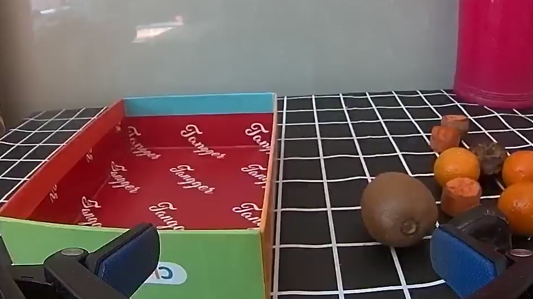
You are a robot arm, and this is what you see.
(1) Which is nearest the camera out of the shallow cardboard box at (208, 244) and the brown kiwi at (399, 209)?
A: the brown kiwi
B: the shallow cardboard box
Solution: B
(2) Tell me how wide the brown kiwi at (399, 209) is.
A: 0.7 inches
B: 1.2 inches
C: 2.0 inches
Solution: C
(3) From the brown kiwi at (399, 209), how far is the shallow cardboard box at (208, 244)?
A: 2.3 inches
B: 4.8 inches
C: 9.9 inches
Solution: B
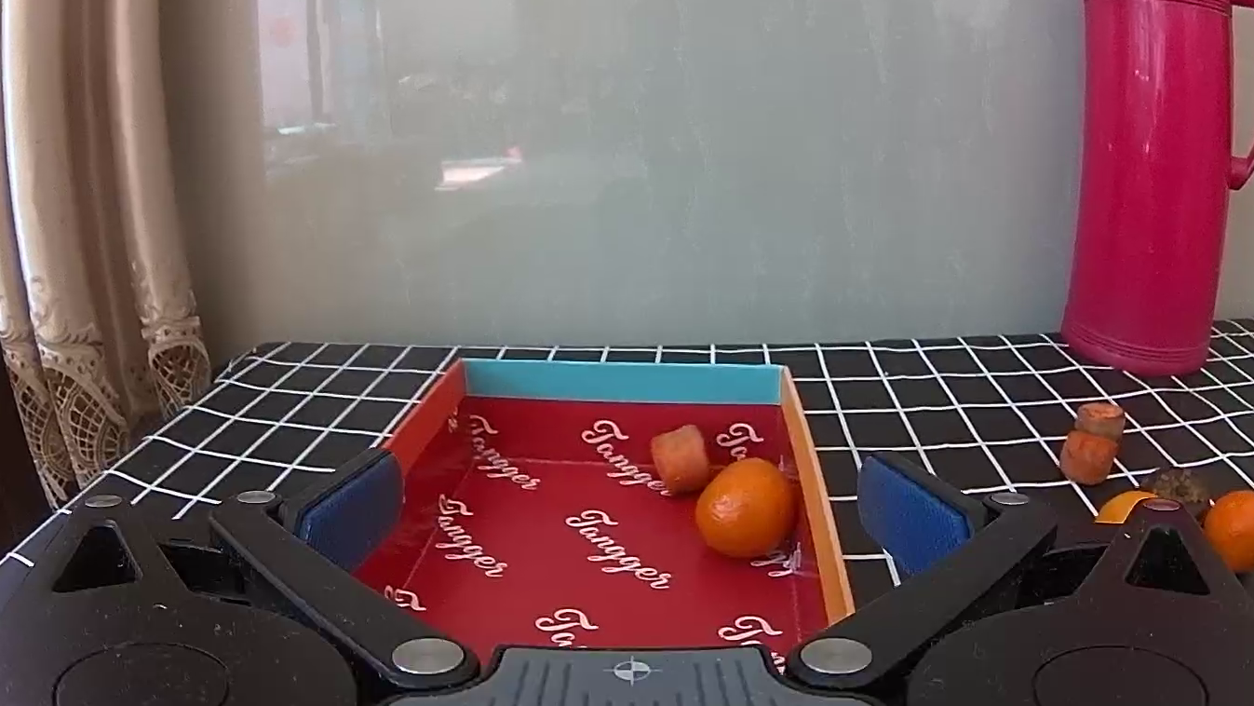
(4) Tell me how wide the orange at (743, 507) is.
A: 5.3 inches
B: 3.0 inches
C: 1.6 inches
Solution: C
